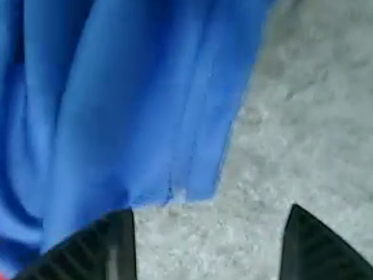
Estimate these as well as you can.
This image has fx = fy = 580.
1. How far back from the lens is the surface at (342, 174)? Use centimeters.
Its depth is about 19.2 centimeters.
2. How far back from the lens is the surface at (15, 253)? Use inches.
Maybe 6.8 inches.
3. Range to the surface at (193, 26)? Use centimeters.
That's 17.5 centimeters.
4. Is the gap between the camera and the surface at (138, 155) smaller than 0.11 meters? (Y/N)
N.
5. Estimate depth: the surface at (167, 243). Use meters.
0.204 meters, roughly.
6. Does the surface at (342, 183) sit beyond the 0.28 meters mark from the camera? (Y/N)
N.
